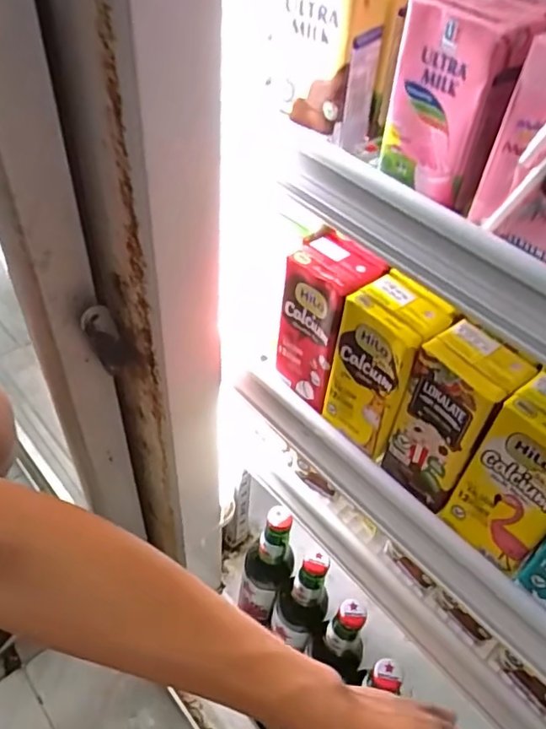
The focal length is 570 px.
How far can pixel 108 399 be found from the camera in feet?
1.47

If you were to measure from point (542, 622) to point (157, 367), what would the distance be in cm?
28.0

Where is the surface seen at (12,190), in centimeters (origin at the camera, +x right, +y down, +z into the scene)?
(-13.6, -9.1, 29.9)

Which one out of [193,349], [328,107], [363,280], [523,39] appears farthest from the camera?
[193,349]

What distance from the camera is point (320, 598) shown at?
0.63 metres

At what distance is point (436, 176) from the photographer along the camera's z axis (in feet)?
0.86

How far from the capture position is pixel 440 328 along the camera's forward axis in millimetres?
316

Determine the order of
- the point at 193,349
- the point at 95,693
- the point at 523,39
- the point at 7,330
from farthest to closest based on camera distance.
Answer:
1. the point at 7,330
2. the point at 95,693
3. the point at 193,349
4. the point at 523,39

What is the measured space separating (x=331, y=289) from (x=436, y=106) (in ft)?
0.38

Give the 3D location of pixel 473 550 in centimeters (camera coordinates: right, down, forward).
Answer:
(11.9, 11.0, 33.8)

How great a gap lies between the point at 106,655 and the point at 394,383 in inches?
8.84

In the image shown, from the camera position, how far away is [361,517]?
0.50 metres

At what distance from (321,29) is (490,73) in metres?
0.10

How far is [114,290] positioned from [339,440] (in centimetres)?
18.1

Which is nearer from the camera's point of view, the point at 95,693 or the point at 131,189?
the point at 131,189

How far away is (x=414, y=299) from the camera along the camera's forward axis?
326 millimetres

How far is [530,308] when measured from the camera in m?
0.24

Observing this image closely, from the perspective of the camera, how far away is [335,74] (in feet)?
0.95

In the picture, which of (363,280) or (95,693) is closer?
(363,280)

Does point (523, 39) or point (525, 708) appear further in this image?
point (525, 708)

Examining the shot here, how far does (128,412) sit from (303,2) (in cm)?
33.1

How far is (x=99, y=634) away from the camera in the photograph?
0.31m

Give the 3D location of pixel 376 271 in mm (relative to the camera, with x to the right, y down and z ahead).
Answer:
(63, -56, 346)
